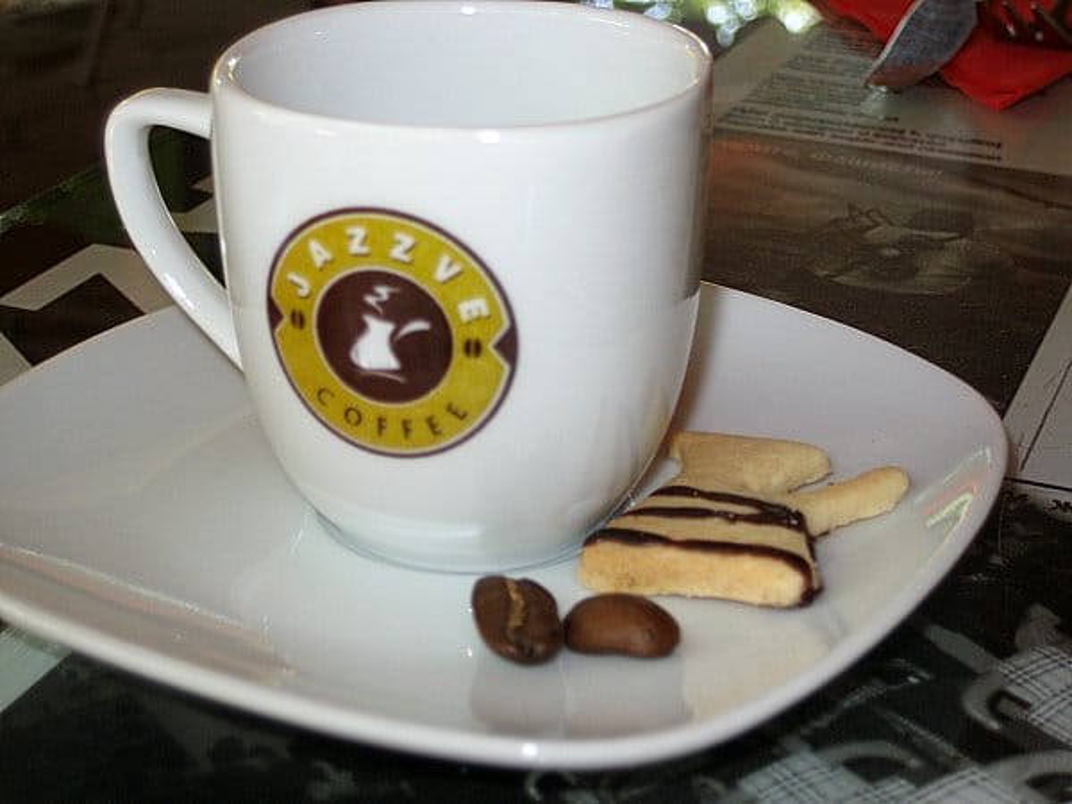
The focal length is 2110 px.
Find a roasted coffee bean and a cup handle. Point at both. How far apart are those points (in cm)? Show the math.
Roasted coffee bean: at (620, 628), depth ~ 21.7 cm
Cup handle: at (154, 208), depth ~ 26.0 cm
Gap across the image ~ 7.3 cm
Depth gap = 26.0 - 21.7 = 4.3 cm
Distance = sqrt(gap across the image**2 + depth gap**2) = sqrt(7.3**2 + 4.3**2) = 8.5 cm
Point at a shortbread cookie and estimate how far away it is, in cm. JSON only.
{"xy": [733, 522], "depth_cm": 23.1}
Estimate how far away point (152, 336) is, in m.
0.280
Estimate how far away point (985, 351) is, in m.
0.309
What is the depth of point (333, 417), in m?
0.232
